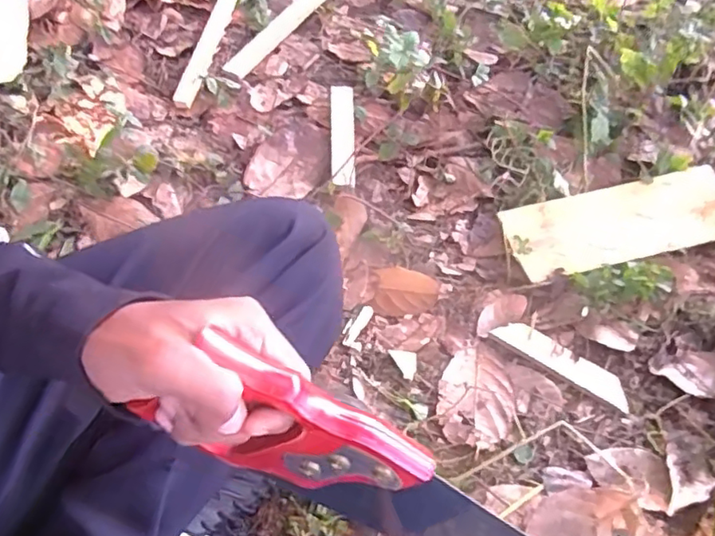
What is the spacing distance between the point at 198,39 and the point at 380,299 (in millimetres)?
580

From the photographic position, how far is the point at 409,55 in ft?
2.353

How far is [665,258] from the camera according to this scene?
28.86 inches

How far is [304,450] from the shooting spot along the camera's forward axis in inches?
12.11

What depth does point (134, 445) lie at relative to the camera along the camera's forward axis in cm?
43.7

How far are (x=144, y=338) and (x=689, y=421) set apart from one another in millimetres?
597

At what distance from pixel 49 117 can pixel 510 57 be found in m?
0.695

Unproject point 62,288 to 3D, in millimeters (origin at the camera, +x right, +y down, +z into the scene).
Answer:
(-152, 11, 306)

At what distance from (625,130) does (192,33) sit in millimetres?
703

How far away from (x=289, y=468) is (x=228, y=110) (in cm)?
68.3

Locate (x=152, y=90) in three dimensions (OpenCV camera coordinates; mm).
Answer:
(-311, -270, 907)

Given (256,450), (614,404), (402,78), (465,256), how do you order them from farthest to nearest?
(402,78) > (465,256) > (614,404) > (256,450)

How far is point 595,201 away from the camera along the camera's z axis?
30.96 inches

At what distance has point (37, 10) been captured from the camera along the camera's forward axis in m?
0.968

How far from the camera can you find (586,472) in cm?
59.1

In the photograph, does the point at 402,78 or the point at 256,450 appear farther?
the point at 402,78

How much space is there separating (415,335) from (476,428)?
0.421ft

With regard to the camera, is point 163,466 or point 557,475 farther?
point 557,475

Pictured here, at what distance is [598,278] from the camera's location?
2.321 ft

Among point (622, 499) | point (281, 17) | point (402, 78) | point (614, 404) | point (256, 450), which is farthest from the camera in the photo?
point (281, 17)

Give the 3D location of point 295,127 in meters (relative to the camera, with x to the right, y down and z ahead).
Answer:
(-0.090, -0.204, 0.867)

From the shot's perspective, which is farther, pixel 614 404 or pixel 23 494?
pixel 614 404

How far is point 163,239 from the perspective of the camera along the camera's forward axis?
1.606 ft
